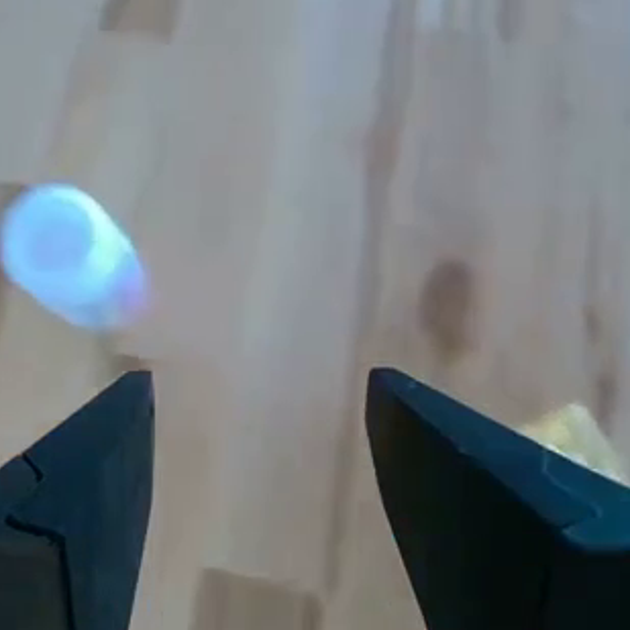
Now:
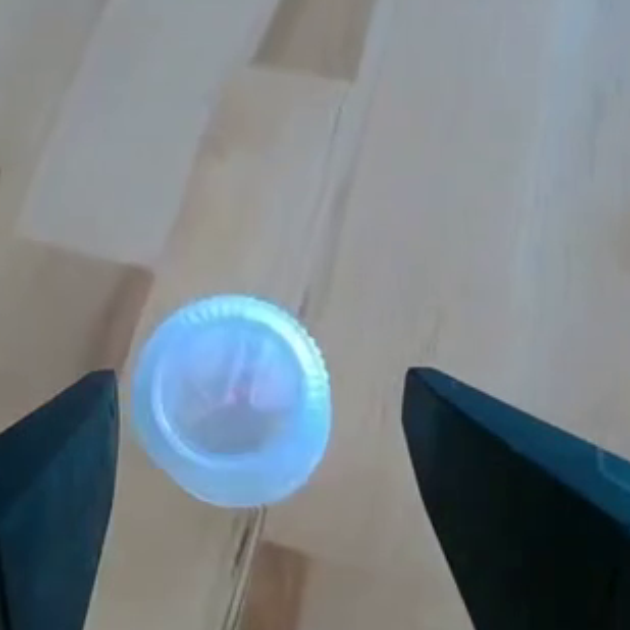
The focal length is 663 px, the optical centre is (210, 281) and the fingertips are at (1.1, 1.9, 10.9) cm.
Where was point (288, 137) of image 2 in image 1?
[125, 84]
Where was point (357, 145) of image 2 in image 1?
[173, 87]
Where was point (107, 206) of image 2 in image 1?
out of view
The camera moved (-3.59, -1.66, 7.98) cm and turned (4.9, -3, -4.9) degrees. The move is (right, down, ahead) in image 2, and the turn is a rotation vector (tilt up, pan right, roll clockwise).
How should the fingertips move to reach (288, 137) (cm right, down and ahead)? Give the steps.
In image 1: (125, 84)
Lens distortion: small
With the camera's turn undone = (125, 84) rotated by (-4.9, 3, 4.9) degrees = (176, 140)
Shift in x = 176 − 288 = -112 px
Pixels from centre = 176 − 210 = -34 px
Depth = (focal length × move right − pixels from centre × move ahead) / shift = (663 × (-3.59) − (-34) × 7.98) / (-112) = (-2380.17 − (-271.32)) / (-112) = -2108.85 / (-112) = 18.8 cm
Right of the camera = (x − centre x) × depth / focal length = (288 − 210) × 18.8 / 663 = 2.2 cm
Down from the camera = (y − centre y) × depth / focal length = (137 − 281) × 18.8 / 663 = -4.1 cm
Offset = (right, down, depth) − fingertips = (2.2, -4.1, 18.8) − (1.1, 1.9, 10.9) = (1.1, -6.0, 7.9) cm
Between the fingers? no
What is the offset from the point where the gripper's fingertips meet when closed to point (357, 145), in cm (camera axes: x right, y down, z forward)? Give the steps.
In image 1: (173, 87)
Lens distortion: small
With the camera's turn undone = (173, 87) rotated by (-4.9, 3, 4.9) degrees = (222, 146)
Shift in x = 222 − 357 = -135 px
Pixels from centre = 222 − 210 = 12 px
Depth = (focal length × move right − pixels from centre × move ahead) / shift = (663 × (-3.59) − 12 × 7.98) / (-135) = (-2380.17 − 95.76) / (-135) = -2475.93 / (-135) = 18.3 cm
Right of the camera = (x − centre x) × depth / focal length = (357 − 210) × 18.3 / 663 = 4.1 cm
Down from the camera = (y − centre y) × depth / focal length = (145 − 281) × 18.3 / 663 = -3.8 cm
Offset = (right, down, depth) − fingertips = (4.1, -3.8, 18.3) − (1.1, 1.9, 10.9) = (3.0, -5.7, 7.4) cm
Between the fingers? no
